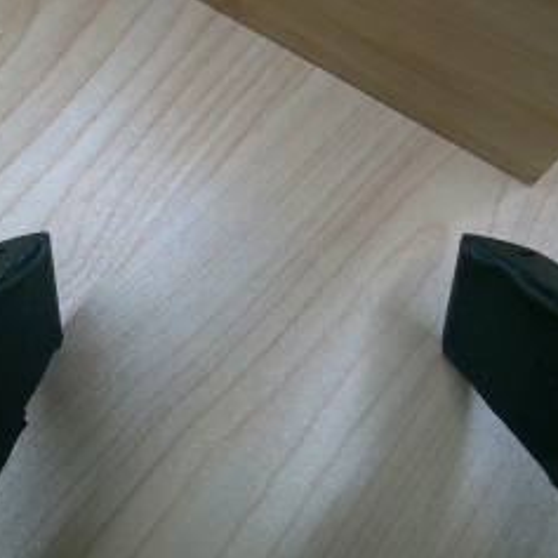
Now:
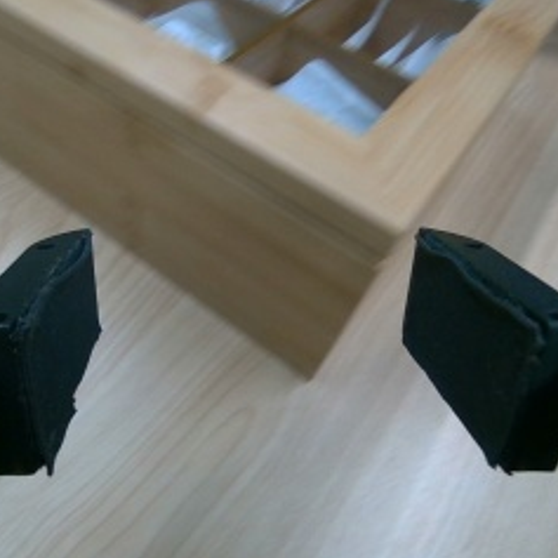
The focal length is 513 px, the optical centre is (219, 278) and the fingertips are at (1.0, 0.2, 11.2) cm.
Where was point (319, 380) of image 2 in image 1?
[546, 184]
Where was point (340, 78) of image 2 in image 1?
out of view
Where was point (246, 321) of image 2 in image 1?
[416, 110]
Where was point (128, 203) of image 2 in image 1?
out of view
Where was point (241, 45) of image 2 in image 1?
out of view
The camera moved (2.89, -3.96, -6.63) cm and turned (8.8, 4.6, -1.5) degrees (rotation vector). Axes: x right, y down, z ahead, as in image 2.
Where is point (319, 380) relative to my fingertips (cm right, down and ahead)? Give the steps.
Same point in image 1: (546, 184)
Lens distortion: small
Corrected for the turn = (546, 184) rotated by (-8.8, -4.6, 1.5) degrees = (488, 274)
Shift in x = 488 - 319 = 169 px
Pixels from centre = 488 - 219 = 269 px
Depth = (focal length × move right - pixels from centre × move ahead) / shift = (513 × 2.89 - 269 × (-6.63)) / 169 = (1482.57 - (-1783.47)) / 169 = 3266.04 / 169 = 19.3 cm
Right of the camera = (x - centre x) × depth / focal length = (319 - 219) × 19.3 / 513 = 3.8 cm
Down from the camera = (y - centre y) × depth / focal length = (380 - 278) × 19.3 / 513 = 3.8 cm
Offset = (right, down, depth) - fingertips = (3.8, 3.8, 19.3) - (1.0, 0.2, 11.2) = (2.8, 3.6, 8.1) cm
Between the fingers? no
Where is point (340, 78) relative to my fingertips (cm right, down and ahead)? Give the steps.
Same point in image 1: out of view, so can't triangulate
Depth by eye ≈ 18.8 cm
Right of the camera = (x - centre x) × depth / focal length = (340 - 219) × 18.8 / 513 = 4.4 cm
Down from the camera = (y - centre y) × depth / focal length = (78 - 278) × 18.8 / 513 = -7.3 cm
Offset = (right, down, depth) - fingertips = (4.4, -7.3, 18.8) - (1.0, 0.2, 11.2) = (3.4, -7.5, 7.6) cm
Between the fingers? no
